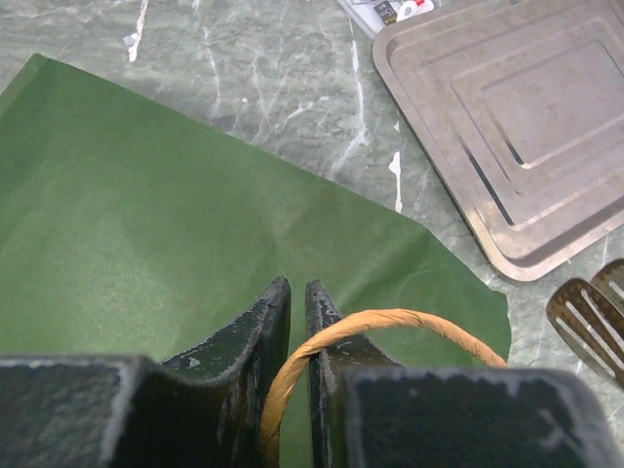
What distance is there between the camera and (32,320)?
0.873ft

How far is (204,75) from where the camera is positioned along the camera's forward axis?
1.132ft

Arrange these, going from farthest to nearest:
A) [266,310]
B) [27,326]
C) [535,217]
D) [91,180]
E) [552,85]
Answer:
[552,85] → [535,217] → [91,180] → [27,326] → [266,310]

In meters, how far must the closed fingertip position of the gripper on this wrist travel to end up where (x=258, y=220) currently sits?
0.164

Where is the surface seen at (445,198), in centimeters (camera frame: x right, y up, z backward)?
(11.4, 3.1, -36.2)

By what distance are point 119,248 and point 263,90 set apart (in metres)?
0.172

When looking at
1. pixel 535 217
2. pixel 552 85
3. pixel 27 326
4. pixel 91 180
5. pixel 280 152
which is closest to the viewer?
pixel 27 326

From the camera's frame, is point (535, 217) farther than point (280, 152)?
Yes

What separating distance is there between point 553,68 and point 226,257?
14.82 inches

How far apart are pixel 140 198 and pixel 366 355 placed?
25.9 cm

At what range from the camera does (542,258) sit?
0.359m

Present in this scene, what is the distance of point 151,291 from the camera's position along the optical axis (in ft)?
0.928

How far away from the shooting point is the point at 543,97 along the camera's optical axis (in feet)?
1.347

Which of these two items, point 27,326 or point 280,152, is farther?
point 280,152

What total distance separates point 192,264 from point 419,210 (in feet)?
0.620

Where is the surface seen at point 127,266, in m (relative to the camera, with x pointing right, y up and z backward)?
(-0.125, -0.022, -0.284)

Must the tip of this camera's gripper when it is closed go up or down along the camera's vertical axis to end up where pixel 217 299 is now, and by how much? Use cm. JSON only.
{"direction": "down", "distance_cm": 2.7}

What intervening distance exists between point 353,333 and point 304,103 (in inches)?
11.73

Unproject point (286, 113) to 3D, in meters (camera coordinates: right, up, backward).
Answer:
(-0.022, 0.100, -0.351)

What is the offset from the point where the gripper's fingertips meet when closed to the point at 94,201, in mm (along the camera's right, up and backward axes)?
(-146, 41, -142)

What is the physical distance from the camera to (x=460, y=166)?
14.65 inches

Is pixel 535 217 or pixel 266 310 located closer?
pixel 266 310

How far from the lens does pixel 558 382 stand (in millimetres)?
35

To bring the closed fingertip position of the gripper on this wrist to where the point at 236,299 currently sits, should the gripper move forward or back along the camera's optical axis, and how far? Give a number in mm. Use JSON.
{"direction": "forward", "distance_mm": 142}

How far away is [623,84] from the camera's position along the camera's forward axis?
43.6cm

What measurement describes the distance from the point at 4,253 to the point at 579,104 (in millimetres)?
512

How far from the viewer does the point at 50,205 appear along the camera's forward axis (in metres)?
0.286
